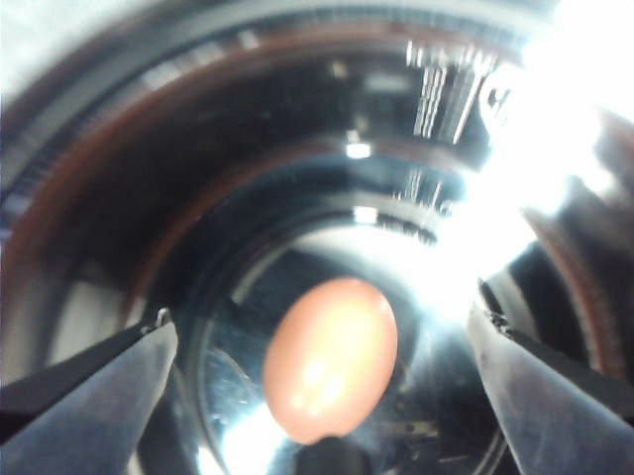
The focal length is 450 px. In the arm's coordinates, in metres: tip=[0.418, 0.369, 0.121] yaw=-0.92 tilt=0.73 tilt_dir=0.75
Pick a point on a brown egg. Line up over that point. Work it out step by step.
Brown egg: at (331, 356)
Going straight down, the gripper lands at: (326, 326)
Error right in the picture ~ 0.002 m
Error up in the picture ~ -0.009 m
Picture right, in the arm's axes = (cos(yaw), sin(yaw)) = (cos(-0.92), sin(-0.92)) = (0.606, -0.796)
Picture up, in the arm's axes = (-sin(yaw), cos(yaw)) = (0.796, 0.606)
Move = error right * picture right + error up * picture up = 0.002 * (0.606, -0.796) + (-0.009) * (0.796, 0.606) = (-0.006, -0.007) m
New position = tip + move = (0.418, 0.369) + (-0.006, -0.007) = (0.412, 0.362) m
Length of the move = sqrt((-0.006)**2 + (-0.007)**2) = 0.009 m
Lined up before moving (within 0.02 m)? 0.009 < 0.02, so yes
